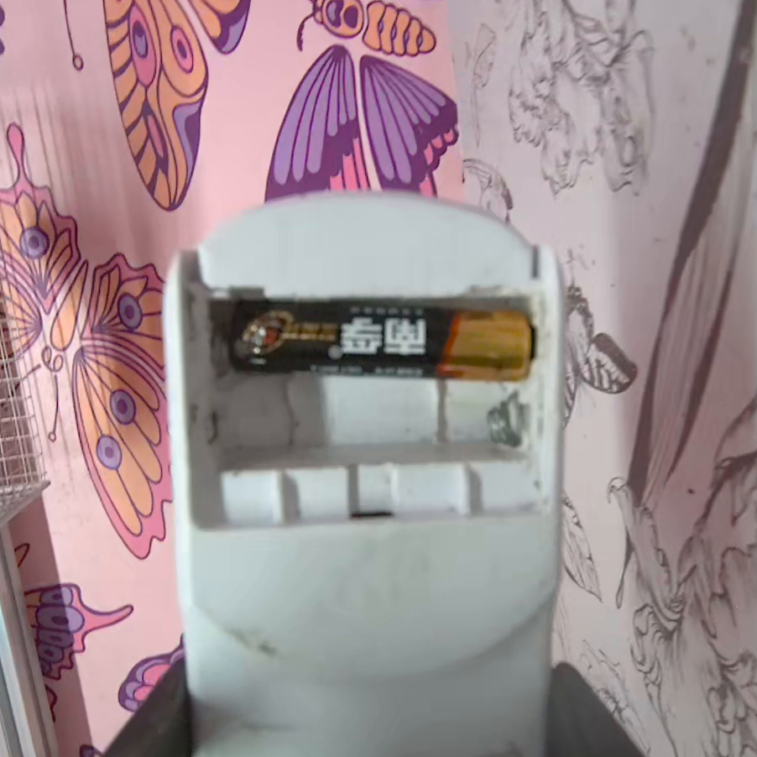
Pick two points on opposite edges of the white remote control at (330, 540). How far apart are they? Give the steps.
Actual size ≈ 5.3 cm
Opposite edges: (175, 540), (559, 540)
Apparent size = 559 − 175 = 384 px
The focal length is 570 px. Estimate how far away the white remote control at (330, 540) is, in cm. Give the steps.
Depth = focal length × actual size ÷ apparent size = 570 × 5.3 ÷ 384 = 7.9 cm
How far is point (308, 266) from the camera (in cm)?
7.8
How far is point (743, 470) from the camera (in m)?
0.17
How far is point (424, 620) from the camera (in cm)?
8.0
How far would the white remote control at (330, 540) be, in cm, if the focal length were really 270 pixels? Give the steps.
Depth = focal length × actual size ÷ apparent size = 270 × 5.3 ÷ 384 = 3.7 cm
